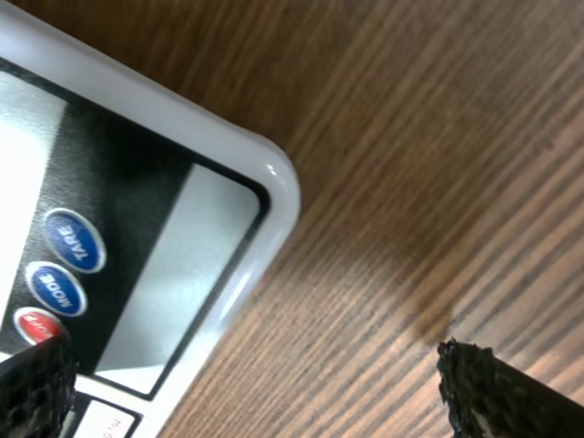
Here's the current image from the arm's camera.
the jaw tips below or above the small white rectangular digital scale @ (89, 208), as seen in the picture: below
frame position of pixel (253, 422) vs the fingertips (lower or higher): lower
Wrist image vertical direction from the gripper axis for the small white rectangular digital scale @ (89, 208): up
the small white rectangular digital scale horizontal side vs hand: left
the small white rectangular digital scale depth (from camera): 0.07 m
